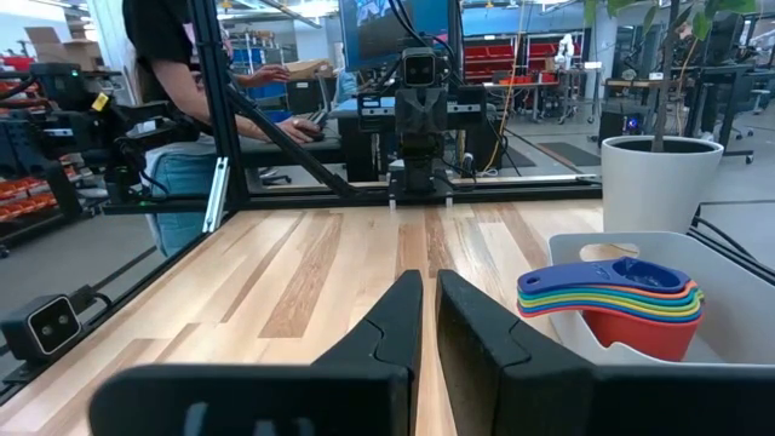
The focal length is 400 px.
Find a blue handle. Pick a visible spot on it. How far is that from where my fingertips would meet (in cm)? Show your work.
Where the fingertips would meet: pixel (432, 289), depth ≈ 10.9 cm
Blue handle: pixel (631, 273), depth ≈ 33.1 cm
Ahead = object depth − fingertip depth = 33.1 − 10.9 = 22.2 cm
Right of the fingertips ≈ 18.9 cm
Down from the fingertips ≈ 2.5 cm
Straight-line distance = √(ahead² + right² + down²) = √(22.2² + 18.9² + 2.5²) = 29.3 cm
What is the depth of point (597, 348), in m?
0.276
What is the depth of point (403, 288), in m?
0.093
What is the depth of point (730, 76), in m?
3.093
